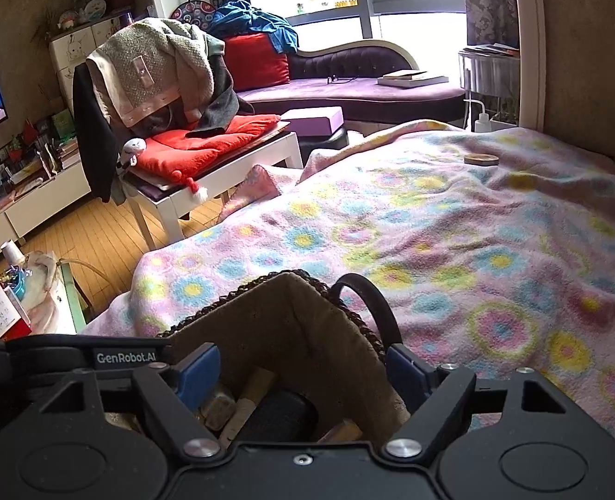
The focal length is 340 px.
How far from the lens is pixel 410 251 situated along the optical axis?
44.8cm

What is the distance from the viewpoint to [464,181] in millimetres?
550

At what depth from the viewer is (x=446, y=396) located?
2.84 inches

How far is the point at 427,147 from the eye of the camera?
2.393 ft

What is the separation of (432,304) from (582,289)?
0.624 ft

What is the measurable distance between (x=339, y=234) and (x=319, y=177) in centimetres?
19.6

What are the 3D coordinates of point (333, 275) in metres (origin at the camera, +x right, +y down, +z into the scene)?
(0.035, 0.034, 0.459)

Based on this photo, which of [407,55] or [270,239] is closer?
[270,239]

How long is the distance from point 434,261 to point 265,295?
0.786 ft

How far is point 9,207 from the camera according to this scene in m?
1.637

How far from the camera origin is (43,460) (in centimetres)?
4.0

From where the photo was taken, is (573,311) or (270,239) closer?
(573,311)

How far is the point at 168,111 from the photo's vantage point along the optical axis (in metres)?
0.988

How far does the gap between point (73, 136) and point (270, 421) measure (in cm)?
243.9

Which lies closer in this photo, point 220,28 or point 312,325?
point 312,325

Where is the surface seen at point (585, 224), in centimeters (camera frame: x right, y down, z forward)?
(42.7, -4.5, 40.6)

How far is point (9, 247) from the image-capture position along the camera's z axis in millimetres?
789

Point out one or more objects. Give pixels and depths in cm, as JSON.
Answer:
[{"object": "dark loop handle", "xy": [370, 301], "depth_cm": 21.2}, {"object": "pink fleece blanket", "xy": [458, 246], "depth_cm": 43.4}]
